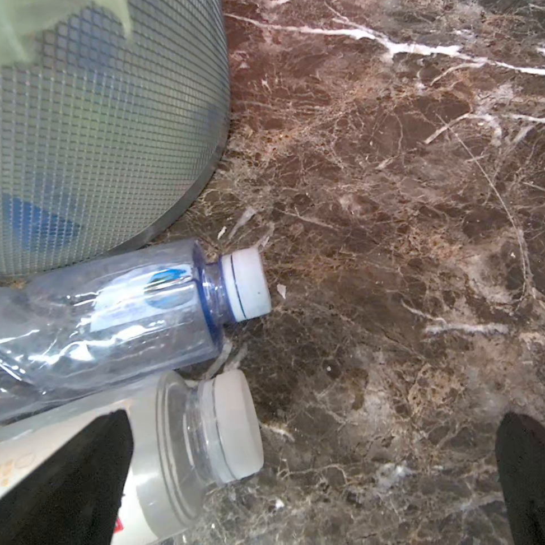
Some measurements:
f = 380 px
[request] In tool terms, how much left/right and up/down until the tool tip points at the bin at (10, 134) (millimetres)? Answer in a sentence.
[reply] Lining up the fingers on the bin at (10, 134) means moving them 96 mm left and 56 mm up.
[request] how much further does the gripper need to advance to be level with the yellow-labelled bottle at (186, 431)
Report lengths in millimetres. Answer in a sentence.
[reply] Only counting the approach direction, the yellow-labelled bottle at (186, 431) is forward of the fingertip plane by 35 mm.
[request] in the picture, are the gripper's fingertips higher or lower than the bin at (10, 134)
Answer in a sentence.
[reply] In the picture, the gripper's fingertips appear lower than the bin at (10, 134).
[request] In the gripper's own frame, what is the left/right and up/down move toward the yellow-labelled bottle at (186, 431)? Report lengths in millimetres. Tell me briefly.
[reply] It's 46 mm left and 46 mm down.
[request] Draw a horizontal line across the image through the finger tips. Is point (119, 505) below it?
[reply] Yes.
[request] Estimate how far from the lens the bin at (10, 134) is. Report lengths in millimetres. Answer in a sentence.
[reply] The distance between the lens and the bin at (10, 134) is 122 mm.
